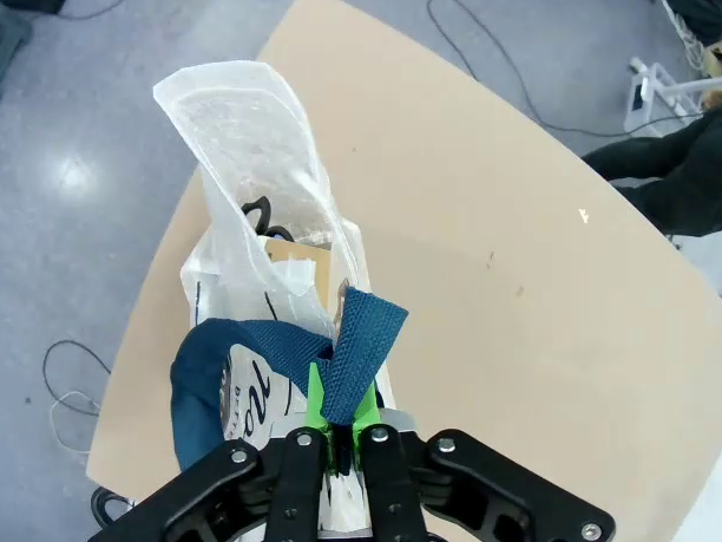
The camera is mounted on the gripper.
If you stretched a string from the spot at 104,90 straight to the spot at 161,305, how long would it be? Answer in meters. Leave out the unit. 1.209
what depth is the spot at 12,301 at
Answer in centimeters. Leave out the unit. 114.6
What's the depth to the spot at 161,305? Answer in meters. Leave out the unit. 0.392
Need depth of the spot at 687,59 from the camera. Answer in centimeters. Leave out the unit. 183.0
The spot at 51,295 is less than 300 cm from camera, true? yes
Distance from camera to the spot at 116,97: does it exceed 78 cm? yes
